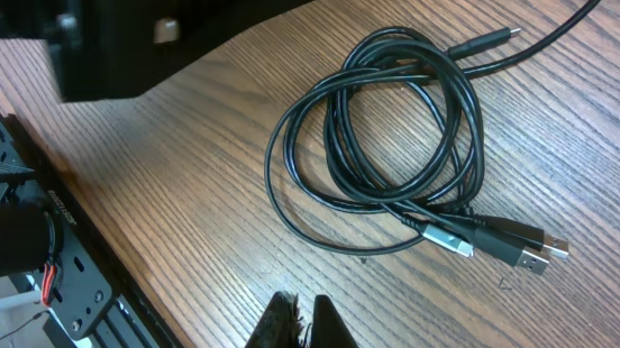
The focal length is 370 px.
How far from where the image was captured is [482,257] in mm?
222

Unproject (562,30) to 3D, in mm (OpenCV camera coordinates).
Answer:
(144, -82, 207)

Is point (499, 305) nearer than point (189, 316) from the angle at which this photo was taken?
Yes

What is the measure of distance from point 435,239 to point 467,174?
0.147 feet

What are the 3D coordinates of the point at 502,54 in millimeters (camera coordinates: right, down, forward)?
(117, -73, 221)

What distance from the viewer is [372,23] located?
252 mm

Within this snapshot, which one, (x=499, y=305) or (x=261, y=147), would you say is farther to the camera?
(x=261, y=147)

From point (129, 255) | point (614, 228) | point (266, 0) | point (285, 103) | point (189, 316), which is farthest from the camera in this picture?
point (129, 255)

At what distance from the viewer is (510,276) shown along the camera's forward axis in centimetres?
21.6

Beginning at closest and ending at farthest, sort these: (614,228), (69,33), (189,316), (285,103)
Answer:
1. (69,33)
2. (614,228)
3. (285,103)
4. (189,316)

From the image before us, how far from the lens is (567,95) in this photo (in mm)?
208

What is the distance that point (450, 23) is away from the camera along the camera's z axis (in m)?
0.233

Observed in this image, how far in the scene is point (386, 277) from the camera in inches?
9.58

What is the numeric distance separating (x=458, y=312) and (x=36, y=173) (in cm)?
38.9

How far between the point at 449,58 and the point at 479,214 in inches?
3.68

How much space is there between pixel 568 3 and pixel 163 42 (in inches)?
9.06

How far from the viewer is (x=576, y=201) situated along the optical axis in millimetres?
204

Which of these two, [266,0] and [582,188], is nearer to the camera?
[266,0]

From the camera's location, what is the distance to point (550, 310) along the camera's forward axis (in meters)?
0.207

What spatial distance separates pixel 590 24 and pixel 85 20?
0.813ft

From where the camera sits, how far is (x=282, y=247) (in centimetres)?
27.3

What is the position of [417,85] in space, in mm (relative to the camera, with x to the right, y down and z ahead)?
(69, -56, 234)

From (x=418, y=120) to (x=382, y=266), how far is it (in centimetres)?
10.0
